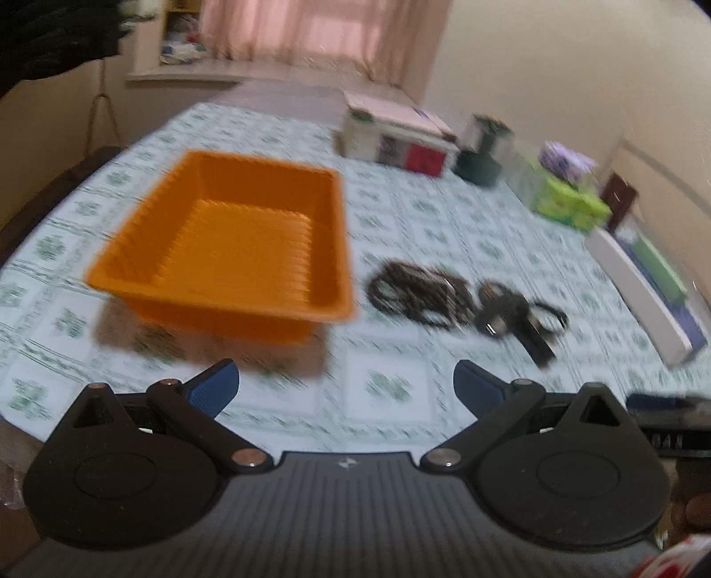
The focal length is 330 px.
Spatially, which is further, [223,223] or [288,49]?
[288,49]

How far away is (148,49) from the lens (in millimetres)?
1158

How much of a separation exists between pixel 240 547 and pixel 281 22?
231.0 cm

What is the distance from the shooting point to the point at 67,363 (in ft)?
0.649

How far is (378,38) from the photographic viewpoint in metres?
1.672

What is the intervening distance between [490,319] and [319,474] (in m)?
0.335

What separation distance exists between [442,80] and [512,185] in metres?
0.823

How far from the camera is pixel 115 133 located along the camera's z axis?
117.7cm

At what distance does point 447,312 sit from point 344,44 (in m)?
2.084

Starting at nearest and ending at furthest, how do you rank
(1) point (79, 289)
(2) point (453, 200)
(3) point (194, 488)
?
(3) point (194, 488)
(1) point (79, 289)
(2) point (453, 200)

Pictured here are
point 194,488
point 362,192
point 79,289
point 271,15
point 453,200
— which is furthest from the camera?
point 271,15

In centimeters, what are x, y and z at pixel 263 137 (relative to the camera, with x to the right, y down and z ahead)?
(-17.3, -29.8, 62.3)

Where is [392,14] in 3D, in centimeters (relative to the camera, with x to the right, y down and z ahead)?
(27.9, -165.1, 153.3)

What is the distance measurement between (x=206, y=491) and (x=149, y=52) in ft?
6.409

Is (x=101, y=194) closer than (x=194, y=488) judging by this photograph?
No

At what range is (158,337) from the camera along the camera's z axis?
24.6 centimetres

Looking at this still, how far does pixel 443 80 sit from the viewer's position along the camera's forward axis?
1.257m

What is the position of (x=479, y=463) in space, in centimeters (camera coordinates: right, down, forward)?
(2.7, 3.7, 5.7)

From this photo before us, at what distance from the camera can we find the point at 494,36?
1.090m

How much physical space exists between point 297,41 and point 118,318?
2.119 meters

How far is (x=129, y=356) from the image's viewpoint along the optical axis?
22.4cm

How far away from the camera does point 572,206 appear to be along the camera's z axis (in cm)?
65.4

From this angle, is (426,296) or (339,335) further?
(426,296)
